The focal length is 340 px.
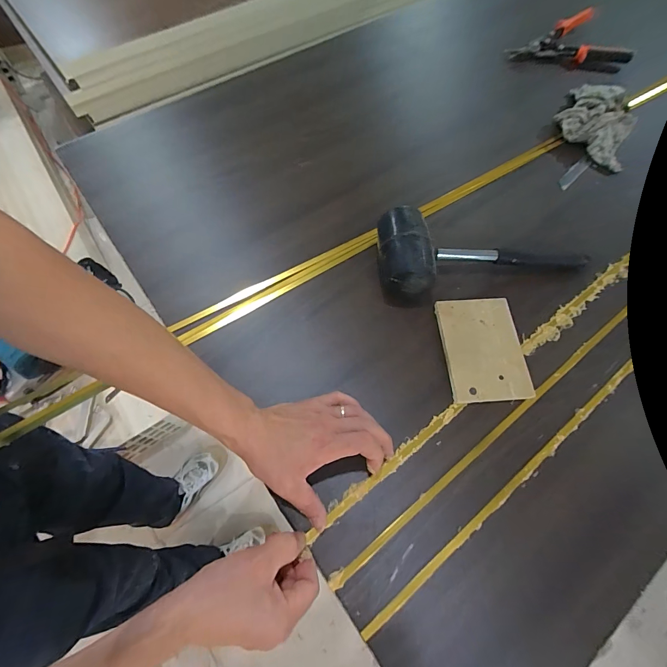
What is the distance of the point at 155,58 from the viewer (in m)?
1.27

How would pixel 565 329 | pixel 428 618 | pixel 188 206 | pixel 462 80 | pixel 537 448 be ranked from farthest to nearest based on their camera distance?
pixel 462 80 > pixel 188 206 > pixel 565 329 > pixel 537 448 > pixel 428 618

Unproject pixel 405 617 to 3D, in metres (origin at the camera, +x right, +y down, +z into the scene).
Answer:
(0.071, 0.277, 0.337)

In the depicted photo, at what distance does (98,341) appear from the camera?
0.26 meters

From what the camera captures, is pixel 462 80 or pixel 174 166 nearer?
pixel 174 166

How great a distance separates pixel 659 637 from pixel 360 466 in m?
1.42

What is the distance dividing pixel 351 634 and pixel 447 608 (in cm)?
88.8

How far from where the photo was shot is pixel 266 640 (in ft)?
0.93

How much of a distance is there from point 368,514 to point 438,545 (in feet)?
0.26

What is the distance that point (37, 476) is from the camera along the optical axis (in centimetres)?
52.7

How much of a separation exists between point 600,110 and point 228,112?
2.153 ft

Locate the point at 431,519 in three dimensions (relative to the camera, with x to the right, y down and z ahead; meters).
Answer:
(0.106, 0.201, 0.373)

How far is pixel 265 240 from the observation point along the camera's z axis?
0.52 m

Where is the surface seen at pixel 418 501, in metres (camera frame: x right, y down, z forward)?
(0.094, 0.185, 0.379)

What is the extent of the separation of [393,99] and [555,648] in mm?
804

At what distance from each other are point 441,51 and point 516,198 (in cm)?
40.4

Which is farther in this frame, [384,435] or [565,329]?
[565,329]

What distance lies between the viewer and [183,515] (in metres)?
1.14

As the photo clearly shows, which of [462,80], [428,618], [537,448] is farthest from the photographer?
[462,80]

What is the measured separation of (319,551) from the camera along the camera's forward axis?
1.181 feet

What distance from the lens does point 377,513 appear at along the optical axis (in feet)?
1.22

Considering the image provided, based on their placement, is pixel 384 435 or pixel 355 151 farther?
pixel 355 151

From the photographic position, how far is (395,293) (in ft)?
1.59
